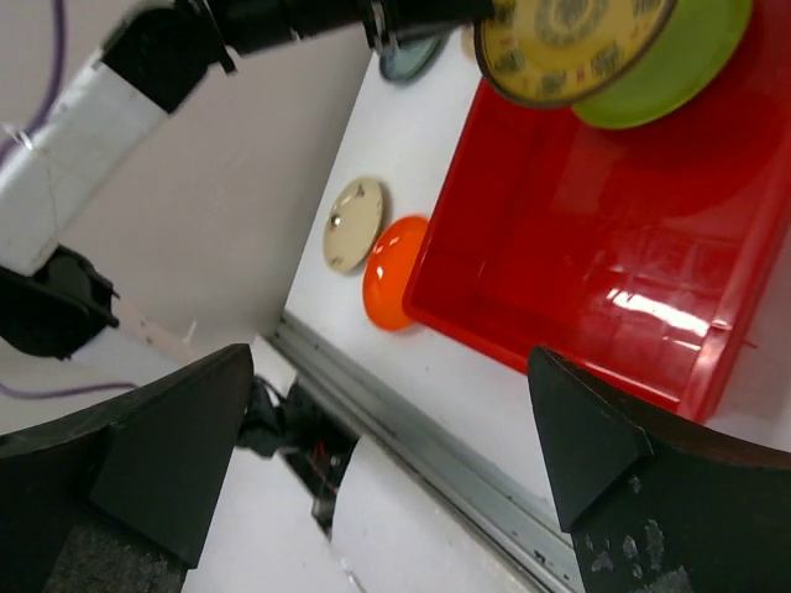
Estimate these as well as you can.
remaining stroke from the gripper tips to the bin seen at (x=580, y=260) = 22 cm.
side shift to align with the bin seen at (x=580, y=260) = 16 cm right.
